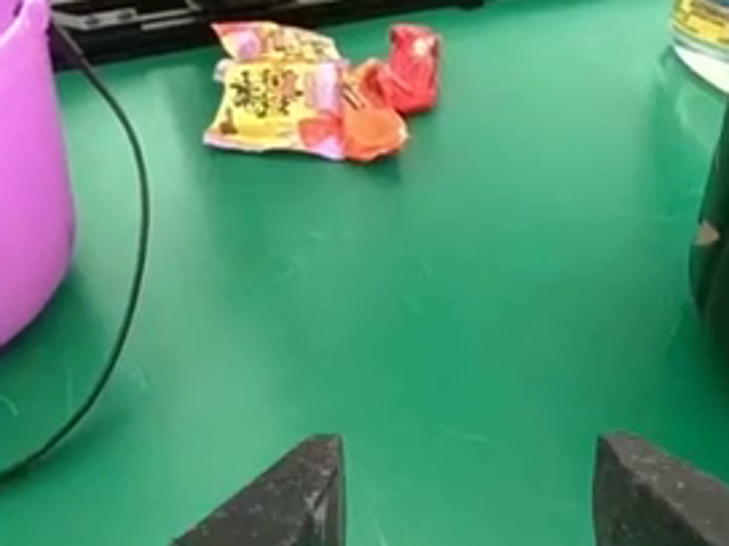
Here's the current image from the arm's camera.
Of the surface at (196, 215) and the surface at (727, 450), the one with the larger depth is the surface at (196, 215).
The camera is separated from the surface at (400, 402) by 358 mm.
In this image, the depth of the surface at (103, 362) is roughly 372 mm.
The segment joining the surface at (674, 290) and the surface at (668, 362) has a length of 48 mm.
Relative to the camera, the surface at (574, 346) sits at a depth of 383 mm.
The surface at (674, 290) has a depth from the camera of 411 mm.
The surface at (668, 362) sits 377 mm from the camera.
